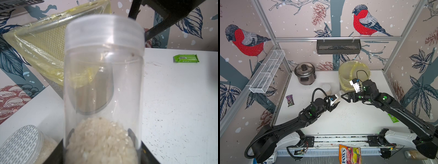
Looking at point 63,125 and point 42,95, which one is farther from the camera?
point 42,95

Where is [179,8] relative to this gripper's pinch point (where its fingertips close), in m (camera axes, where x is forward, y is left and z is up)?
(0.013, -0.087, 0.126)

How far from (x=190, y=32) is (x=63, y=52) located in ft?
2.06

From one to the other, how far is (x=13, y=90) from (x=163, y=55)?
787 mm

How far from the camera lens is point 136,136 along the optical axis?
26.6 cm

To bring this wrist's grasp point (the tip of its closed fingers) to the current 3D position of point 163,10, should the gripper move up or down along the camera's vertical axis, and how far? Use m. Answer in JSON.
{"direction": "up", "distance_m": 0.127}

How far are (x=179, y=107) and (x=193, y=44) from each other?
416mm

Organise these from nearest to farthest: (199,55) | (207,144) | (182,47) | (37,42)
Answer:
(37,42) → (207,144) → (199,55) → (182,47)

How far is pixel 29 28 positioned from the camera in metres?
0.13

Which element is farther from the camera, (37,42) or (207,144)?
(207,144)

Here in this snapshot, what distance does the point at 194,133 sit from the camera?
0.835 feet

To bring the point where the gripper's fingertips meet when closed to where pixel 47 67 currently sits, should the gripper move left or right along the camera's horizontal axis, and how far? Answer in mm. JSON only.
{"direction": "left", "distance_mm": 113}

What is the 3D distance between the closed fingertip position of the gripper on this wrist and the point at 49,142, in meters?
0.20

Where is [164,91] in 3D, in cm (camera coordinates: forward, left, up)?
(35.6, -20.0, -3.1)

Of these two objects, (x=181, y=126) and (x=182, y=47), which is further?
(x=182, y=47)

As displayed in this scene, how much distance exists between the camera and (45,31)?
0.14 metres

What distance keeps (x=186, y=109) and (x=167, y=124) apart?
7.8 centimetres

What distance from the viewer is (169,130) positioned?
0.877 feet

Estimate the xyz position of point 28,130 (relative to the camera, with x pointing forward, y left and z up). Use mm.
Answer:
(188, 178, -100)

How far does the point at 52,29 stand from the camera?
0.449 feet

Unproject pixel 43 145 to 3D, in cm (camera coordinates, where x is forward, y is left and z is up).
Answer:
(18.7, 14.1, -12.7)

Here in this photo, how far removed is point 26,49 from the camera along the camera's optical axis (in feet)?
0.48

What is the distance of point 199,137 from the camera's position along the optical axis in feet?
0.82

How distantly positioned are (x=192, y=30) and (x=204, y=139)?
48.0cm

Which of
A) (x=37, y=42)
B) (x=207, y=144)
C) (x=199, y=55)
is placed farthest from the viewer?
(x=199, y=55)

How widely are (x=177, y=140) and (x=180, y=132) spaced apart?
0.076 feet

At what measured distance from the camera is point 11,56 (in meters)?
0.38
